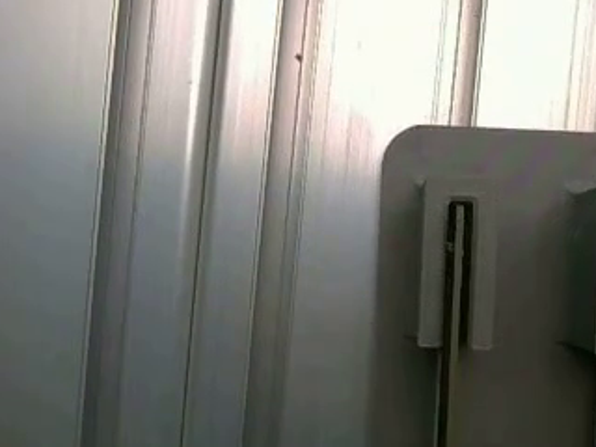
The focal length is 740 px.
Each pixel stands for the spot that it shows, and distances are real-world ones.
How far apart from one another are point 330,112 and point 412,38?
2.7 centimetres

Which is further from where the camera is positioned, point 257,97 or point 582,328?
point 257,97

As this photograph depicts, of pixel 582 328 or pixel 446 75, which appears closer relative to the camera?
pixel 582 328

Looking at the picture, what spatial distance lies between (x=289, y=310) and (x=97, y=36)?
3.20 inches

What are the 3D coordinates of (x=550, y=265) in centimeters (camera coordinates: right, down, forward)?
(5.9, 1.0, 16.7)

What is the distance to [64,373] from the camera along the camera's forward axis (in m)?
0.183

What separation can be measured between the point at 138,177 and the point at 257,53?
0.138 ft

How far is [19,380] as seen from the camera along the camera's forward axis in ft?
0.604

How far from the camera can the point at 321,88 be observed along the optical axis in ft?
0.595

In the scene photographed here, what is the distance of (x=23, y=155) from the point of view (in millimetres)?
188

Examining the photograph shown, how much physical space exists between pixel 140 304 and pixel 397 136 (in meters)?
0.074

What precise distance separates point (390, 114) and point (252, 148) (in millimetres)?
34

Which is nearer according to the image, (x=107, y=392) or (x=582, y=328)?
(x=582, y=328)

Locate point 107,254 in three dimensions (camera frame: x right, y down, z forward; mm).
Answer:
(-46, 8, 184)

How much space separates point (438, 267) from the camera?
157 mm

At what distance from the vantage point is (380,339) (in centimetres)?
17.3

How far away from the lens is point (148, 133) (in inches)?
7.30

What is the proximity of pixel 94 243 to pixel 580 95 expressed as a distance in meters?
0.123

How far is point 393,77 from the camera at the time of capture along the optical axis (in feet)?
0.588

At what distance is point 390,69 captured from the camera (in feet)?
0.589

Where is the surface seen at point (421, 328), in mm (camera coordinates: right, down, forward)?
(27, 23, 157)
